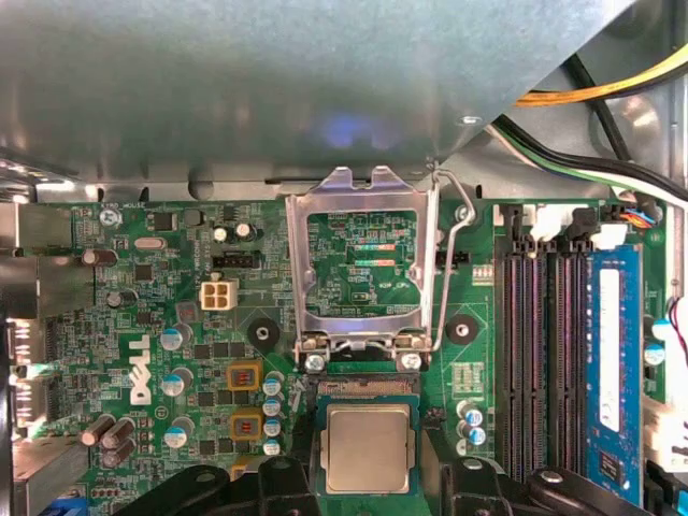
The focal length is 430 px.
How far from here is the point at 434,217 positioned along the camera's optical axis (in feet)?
0.440

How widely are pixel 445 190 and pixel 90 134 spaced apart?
0.119m

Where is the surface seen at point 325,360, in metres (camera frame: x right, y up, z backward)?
(-0.006, -0.036, -0.158)

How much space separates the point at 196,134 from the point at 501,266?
11.5cm

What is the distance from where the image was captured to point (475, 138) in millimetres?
169

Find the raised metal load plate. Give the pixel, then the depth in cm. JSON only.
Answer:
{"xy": [367, 269], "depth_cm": 16.1}

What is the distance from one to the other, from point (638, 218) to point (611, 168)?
22 mm

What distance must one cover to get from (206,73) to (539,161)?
0.126 metres

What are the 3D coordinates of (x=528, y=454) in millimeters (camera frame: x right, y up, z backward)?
(71, -72, -160)

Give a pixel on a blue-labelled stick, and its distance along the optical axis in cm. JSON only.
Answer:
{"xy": [611, 367], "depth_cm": 14.1}

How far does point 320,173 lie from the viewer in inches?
6.00

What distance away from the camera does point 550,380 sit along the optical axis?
16.0cm

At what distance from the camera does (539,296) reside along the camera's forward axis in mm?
158

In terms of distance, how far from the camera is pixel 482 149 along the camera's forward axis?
0.556 feet

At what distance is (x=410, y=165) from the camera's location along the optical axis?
13.9cm

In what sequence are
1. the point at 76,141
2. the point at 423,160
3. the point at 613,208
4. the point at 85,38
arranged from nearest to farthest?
the point at 85,38 → the point at 76,141 → the point at 423,160 → the point at 613,208

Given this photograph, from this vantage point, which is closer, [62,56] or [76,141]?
[62,56]

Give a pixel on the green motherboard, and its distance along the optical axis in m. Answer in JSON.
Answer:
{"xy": [140, 323], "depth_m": 0.158}

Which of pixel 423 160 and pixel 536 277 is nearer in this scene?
pixel 423 160

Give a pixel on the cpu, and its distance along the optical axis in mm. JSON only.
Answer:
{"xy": [369, 447], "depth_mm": 151}

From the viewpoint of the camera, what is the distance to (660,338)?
6.12 inches
